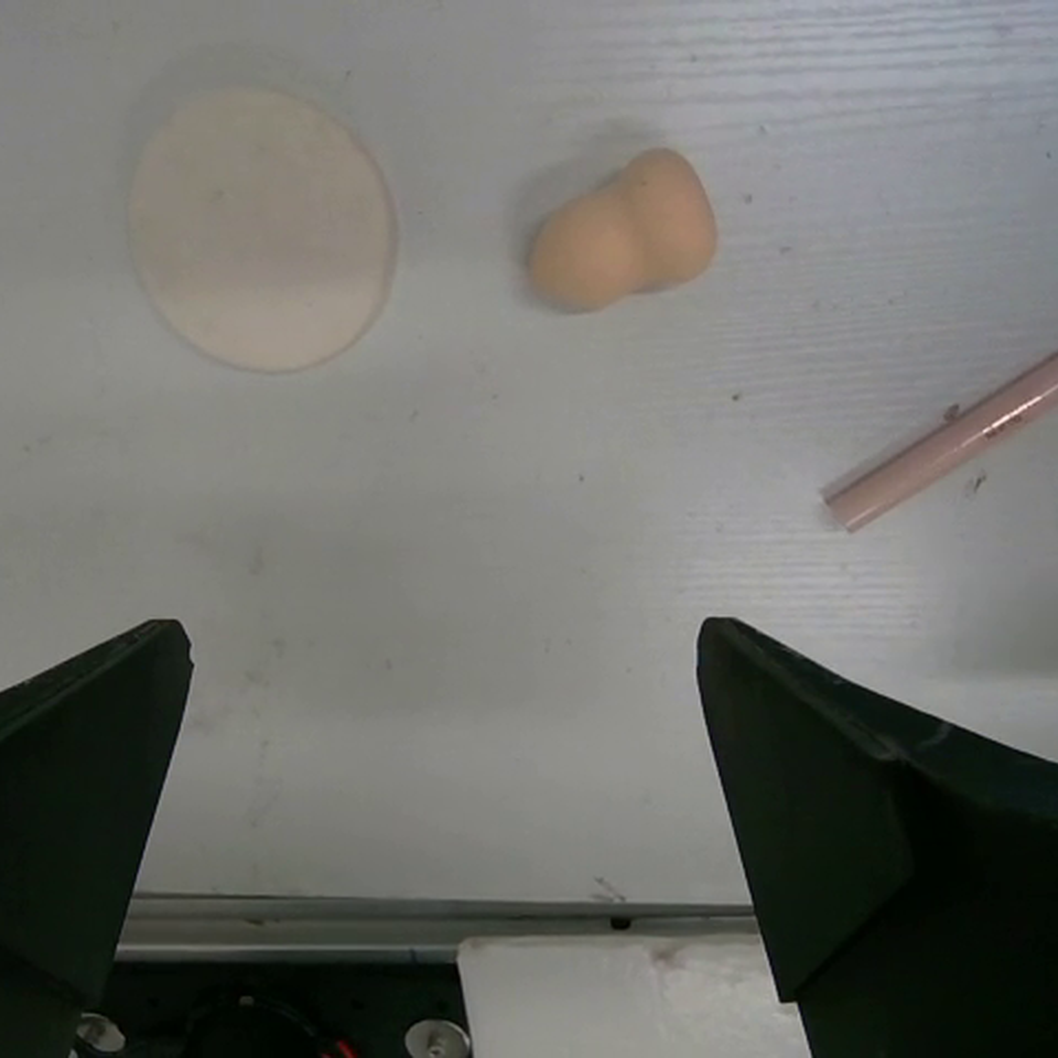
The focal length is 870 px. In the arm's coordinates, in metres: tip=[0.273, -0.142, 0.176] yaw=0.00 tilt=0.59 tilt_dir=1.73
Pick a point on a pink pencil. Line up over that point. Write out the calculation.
Pink pencil: pixel (992, 413)
Spot straight below the gripper: (502, 449)
Offset right in the picture ≈ 0.162 m
Offset up in the picture ≈ 0.014 m
Picture right, in the arm's axes = (cos(yaw), sin(yaw)) = (cos(0.00), sin(0.00)) = (1.000, 0.000)
Picture up, in the arm's axes = (-sin(yaw), cos(yaw)) = (0.000, 1.000)
Move = offset right × picture right + offset up × picture up = 0.162 × (1.000, 0.000) + 0.014 × (0.000, 1.000) = (0.162, 0.014) m
Goal = tip + move = (0.273, -0.142) + (0.162, 0.014) = (0.435, -0.128) m
Length of the move = √(0.162² + 0.014²) = 0.163 m
Lined up already (within 0.02 m)? 0.163 ≥ 0.02, so no
